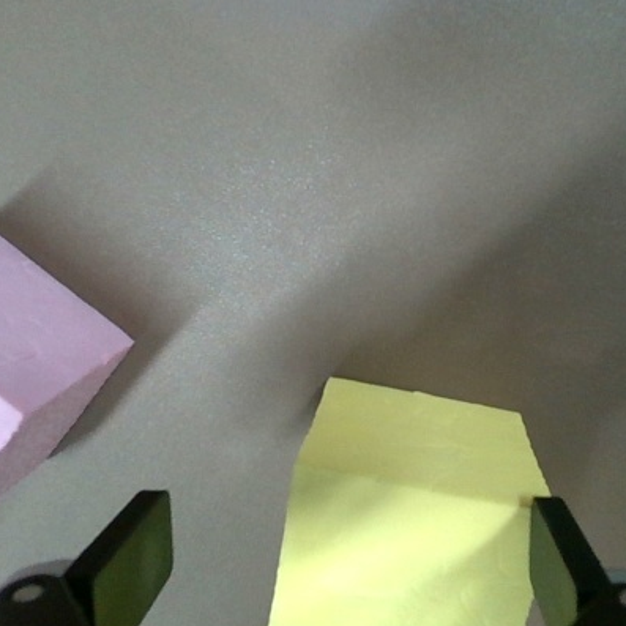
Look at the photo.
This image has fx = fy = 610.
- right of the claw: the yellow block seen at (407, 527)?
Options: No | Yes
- Yes
